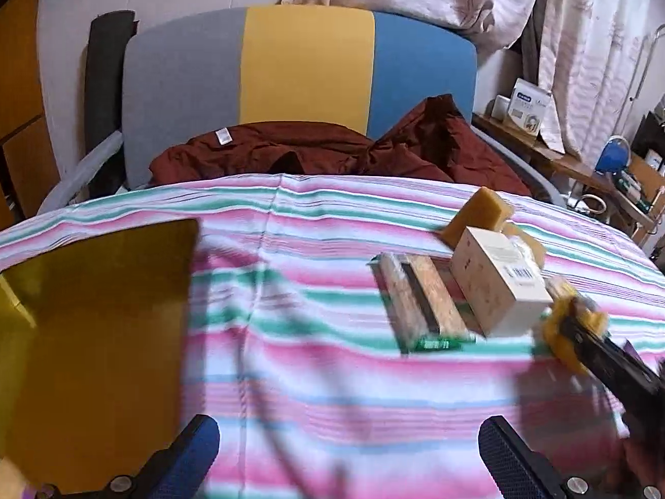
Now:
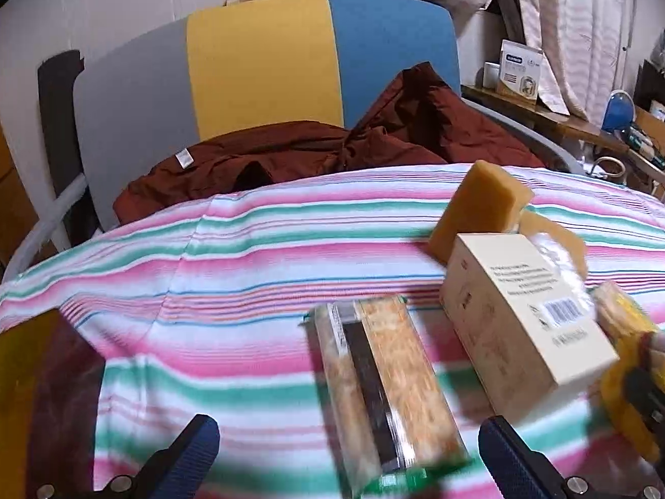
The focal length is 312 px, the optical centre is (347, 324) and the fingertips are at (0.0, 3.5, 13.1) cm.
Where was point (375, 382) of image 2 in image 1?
[420, 292]
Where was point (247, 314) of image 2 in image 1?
[328, 254]
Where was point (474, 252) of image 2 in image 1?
[475, 236]
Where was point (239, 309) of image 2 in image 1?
[322, 250]
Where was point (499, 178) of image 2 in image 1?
[493, 199]
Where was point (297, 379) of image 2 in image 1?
[369, 291]
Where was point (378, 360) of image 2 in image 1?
[421, 283]
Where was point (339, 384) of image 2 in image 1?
[399, 292]
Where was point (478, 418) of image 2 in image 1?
[471, 328]
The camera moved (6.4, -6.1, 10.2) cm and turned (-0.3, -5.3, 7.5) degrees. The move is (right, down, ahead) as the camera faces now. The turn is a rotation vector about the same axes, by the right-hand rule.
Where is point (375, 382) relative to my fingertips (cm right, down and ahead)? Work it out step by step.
Match in image 1: (420, 292)
Lens distortion: small
Without the rotation = (420, 292) rotated by (0.3, 5.3, -7.5) degrees = (446, 278)
Disparity in y = 278 - 382 = -104 px
Pixels from centre = 278 - 324 = -46 px
Depth = (focal length * move down - pixels from centre * move ahead) / disparity = (312 * (-6.1) - (-46) * 10.2) / (-104) = (-1903.2 - (-469.2)) / (-104) = -1434 / (-104) = 13.8 cm
Right of the camera = (x - centre x) * depth / focal length = (375 - 347) * 13.8 / 312 = 1.2 cm
Down from the camera = (y - centre y) * depth / focal length = (382 - 324) * 13.8 / 312 = 2.6 cm
From the fingertips = (right, down, depth) - fingertips = (1.2, 2.6, 13.8) - (0.0, 3.5, 13.1) = (1.2, -0.9, 0.7) cm
Would the fingertips close on that exact spot? maybe
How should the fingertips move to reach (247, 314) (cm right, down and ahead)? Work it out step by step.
Match in image 1: (328, 254)
Lens distortion: small
Without the rotation = (328, 254) rotated by (0.3, 5.3, -7.5) degrees = (348, 254)
Disparity in x = 348 - 247 = 101 px
Pixels from centre = 348 - 347 = 1 px
Depth = (focal length * move right - pixels from centre * move ahead) / disparity = (312 * 6.4 - 1 * 10.2) / 101 = (1996.8 - 10.2) / 101 = 1986.6 / 101 = 19.7 cm
Right of the camera ~ -6.5 cm
Down from the camera ~ -0.7 cm
From the fingertips = (right, down, depth) - fingertips = (-6.5, -0.7, 19.7) - (0.0, 3.5, 13.1) = (-6.5, -4.2, 6.6) cm
Would the fingertips close on that exact spot? no
